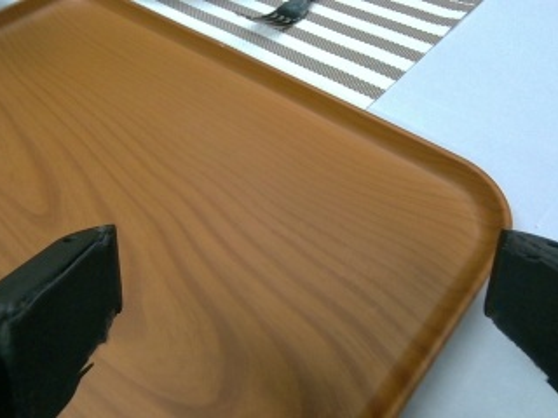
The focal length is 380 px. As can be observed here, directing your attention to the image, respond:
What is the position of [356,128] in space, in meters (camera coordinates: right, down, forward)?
(0.040, -0.042, 0.200)

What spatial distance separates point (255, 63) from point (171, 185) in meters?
0.094

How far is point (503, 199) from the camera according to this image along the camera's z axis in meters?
0.162

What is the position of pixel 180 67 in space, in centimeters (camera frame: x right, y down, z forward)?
(-6.5, -9.4, 24.7)

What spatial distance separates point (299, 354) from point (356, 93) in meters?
0.155

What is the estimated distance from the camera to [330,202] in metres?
0.178

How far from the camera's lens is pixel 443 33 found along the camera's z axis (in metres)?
0.255

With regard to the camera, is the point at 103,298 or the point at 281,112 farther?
the point at 281,112

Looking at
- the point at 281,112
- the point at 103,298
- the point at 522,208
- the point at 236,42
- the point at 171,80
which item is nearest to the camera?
the point at 103,298

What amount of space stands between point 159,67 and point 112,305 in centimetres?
20.8

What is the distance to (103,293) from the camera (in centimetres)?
7.8

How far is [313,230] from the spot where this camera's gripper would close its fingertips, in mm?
58

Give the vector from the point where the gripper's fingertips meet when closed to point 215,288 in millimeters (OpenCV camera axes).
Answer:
(-31, 26, 44)

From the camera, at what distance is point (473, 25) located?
258 mm

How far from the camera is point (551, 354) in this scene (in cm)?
7.5

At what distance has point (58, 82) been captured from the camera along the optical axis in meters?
0.247

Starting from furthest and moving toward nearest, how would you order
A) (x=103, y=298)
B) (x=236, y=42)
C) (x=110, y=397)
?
1. (x=236, y=42)
2. (x=110, y=397)
3. (x=103, y=298)

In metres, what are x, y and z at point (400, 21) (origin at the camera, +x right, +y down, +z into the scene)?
(0.084, -0.131, 0.267)

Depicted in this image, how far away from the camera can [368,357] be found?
0.138m

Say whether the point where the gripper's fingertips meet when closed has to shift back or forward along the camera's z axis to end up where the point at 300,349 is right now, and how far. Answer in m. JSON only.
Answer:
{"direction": "forward", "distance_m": 0.028}

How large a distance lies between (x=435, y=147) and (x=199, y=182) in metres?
0.114

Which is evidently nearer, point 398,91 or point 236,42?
point 398,91

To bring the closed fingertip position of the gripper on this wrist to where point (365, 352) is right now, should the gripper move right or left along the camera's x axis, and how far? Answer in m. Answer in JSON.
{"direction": "right", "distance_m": 0.027}

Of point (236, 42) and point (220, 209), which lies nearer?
point (220, 209)

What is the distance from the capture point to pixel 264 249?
6.51 inches

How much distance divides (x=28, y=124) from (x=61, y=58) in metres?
0.069
